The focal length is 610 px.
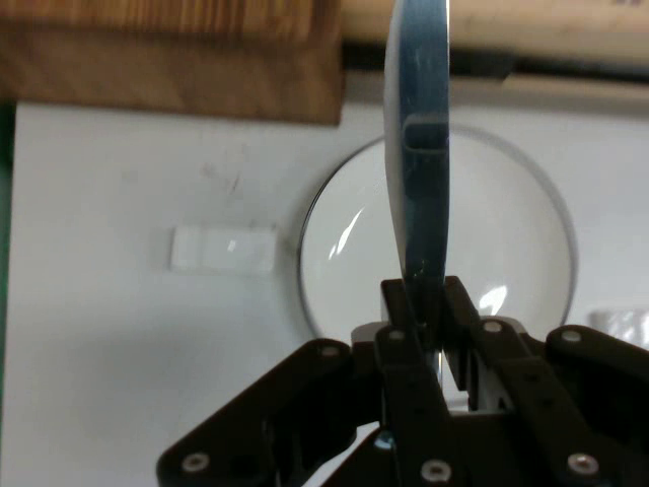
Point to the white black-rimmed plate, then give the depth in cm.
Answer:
(527, 217), 44.6 cm

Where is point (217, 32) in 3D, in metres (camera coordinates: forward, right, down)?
(0.324, -0.057, -0.110)

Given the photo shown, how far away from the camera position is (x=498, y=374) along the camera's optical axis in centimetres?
12.1

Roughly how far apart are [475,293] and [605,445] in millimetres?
351

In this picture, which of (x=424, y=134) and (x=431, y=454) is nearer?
(x=431, y=454)

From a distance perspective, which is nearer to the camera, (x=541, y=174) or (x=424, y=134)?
(x=424, y=134)

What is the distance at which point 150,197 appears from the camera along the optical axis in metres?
0.46

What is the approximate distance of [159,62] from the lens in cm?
35.9

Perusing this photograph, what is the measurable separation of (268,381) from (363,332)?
0.04 metres

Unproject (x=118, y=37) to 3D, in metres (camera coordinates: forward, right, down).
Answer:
(0.336, -0.112, -0.112)

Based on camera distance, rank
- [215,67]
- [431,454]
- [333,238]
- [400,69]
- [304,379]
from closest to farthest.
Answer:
[431,454] < [304,379] < [400,69] < [215,67] < [333,238]

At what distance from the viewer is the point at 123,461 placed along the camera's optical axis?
43.1cm

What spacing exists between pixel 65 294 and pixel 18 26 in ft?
0.64

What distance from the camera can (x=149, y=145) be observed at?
0.46 meters

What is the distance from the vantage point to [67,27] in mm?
333

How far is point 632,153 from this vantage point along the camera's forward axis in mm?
453

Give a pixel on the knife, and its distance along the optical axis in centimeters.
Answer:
(418,152), 16.9 centimeters

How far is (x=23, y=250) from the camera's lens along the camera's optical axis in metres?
0.46

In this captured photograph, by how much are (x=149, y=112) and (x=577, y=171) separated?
32.0 cm
